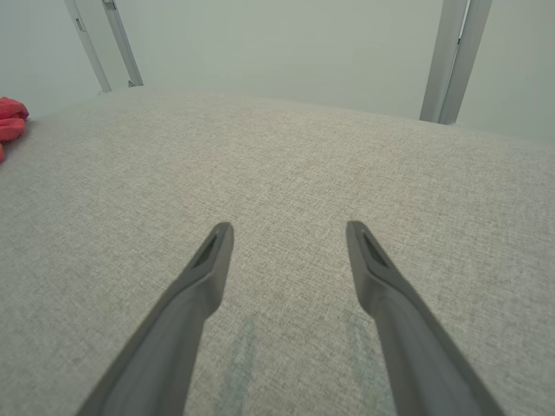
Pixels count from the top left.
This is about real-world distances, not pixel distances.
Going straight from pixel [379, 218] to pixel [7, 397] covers 21.3 cm.
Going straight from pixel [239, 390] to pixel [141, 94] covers 49.3 cm.
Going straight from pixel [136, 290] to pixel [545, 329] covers 19.7 cm.
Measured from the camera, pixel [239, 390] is 11.6 cm away.
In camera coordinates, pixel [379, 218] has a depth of 17.9 cm.
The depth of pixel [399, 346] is 6.7 cm.
